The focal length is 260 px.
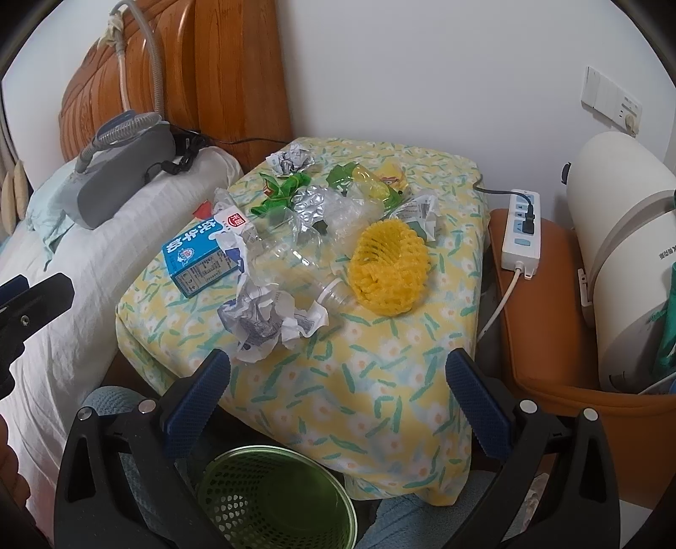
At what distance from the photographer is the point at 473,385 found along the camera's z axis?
0.082 meters

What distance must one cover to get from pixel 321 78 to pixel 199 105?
264mm

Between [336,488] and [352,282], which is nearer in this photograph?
[352,282]

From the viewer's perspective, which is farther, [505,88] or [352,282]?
[505,88]

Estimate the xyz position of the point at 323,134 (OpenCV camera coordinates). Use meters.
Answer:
(-0.033, -0.333, 0.538)

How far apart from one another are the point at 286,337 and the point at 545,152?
578mm

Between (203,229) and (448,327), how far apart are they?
0.892 feet

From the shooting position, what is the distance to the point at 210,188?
39.8 cm

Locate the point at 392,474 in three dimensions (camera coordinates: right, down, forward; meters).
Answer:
(0.040, 0.141, 0.146)

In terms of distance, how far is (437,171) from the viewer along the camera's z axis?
0.392m

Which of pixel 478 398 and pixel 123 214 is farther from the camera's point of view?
pixel 123 214

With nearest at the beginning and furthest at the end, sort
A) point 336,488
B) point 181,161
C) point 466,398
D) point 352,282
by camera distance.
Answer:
point 466,398, point 352,282, point 336,488, point 181,161

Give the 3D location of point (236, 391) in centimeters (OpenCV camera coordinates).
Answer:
(-8.3, 9.2, 18.9)

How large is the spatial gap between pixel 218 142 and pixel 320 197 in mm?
323

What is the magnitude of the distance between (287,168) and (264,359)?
0.971ft

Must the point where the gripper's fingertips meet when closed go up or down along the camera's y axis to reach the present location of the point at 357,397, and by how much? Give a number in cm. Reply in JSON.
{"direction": "down", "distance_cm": 5.3}

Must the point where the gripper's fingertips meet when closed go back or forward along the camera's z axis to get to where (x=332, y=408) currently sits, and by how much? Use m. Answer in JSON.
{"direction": "forward", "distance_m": 0.049}

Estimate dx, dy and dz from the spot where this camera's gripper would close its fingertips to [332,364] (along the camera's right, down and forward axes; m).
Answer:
(-0.005, 0.032, 0.073)

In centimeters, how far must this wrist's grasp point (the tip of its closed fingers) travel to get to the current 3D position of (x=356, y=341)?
8.8

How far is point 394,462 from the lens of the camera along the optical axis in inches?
5.86

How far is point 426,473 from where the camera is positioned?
0.467 feet

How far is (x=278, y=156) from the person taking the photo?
365 millimetres

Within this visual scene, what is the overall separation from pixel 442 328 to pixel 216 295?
22.5 cm

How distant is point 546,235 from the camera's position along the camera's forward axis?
34.4 centimetres

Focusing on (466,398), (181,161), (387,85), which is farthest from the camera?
(387,85)

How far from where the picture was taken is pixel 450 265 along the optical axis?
0.259m

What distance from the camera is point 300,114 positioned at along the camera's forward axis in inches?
20.42
